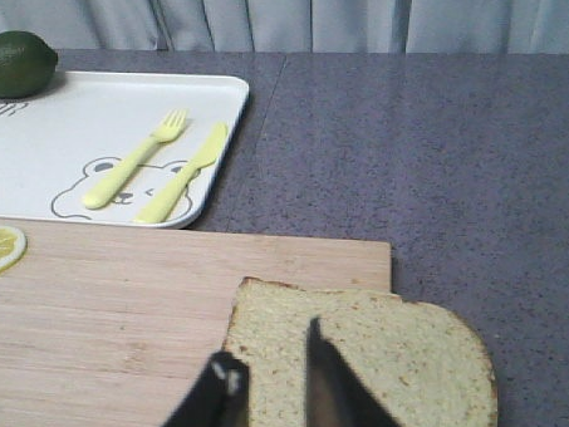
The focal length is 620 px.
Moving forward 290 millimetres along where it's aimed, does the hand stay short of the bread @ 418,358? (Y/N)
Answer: N
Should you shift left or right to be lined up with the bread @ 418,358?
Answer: The bread @ 418,358 lies to the gripper's right.
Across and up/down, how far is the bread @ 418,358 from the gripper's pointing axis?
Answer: Move 76 millimetres right and 106 millimetres down.
